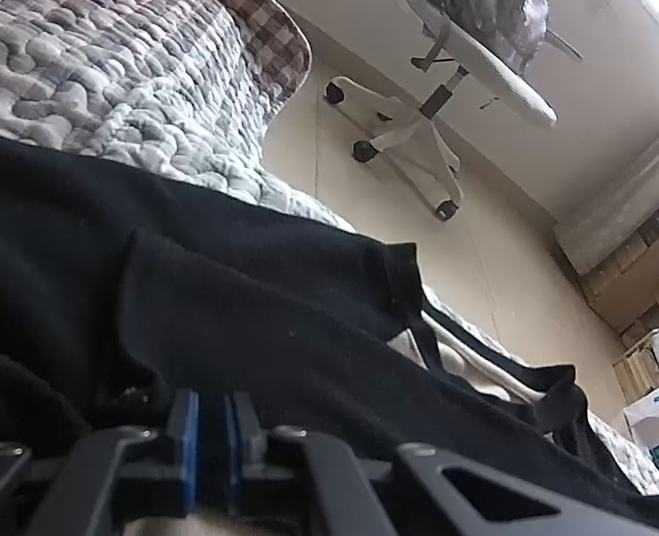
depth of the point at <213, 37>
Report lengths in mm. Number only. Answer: 475
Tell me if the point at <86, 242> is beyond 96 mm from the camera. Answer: yes
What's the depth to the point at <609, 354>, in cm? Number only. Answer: 207.9
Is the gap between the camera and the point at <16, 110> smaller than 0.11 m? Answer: no
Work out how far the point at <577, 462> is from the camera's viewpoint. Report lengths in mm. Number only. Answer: 292
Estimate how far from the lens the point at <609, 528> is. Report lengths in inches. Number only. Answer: 2.8
